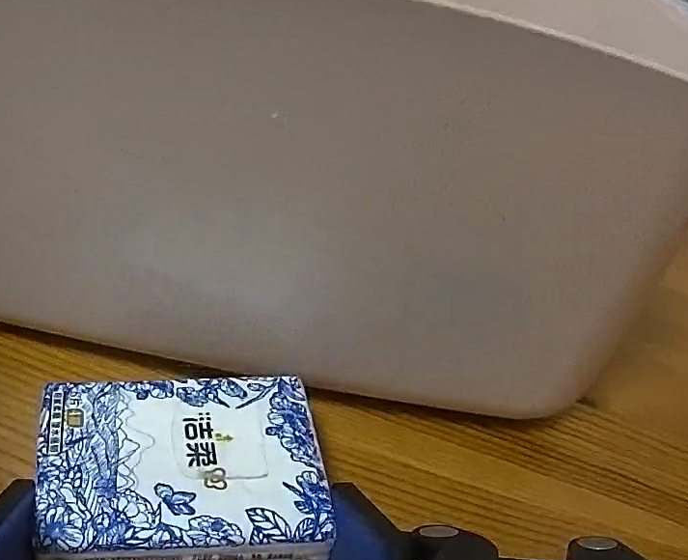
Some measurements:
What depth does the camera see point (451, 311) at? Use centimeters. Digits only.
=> 17.8
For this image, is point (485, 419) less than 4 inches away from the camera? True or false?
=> false
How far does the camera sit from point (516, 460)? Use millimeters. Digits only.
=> 209
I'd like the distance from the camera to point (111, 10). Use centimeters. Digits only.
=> 12.7
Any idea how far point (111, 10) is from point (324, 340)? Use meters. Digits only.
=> 0.098
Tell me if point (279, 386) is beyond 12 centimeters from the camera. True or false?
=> true
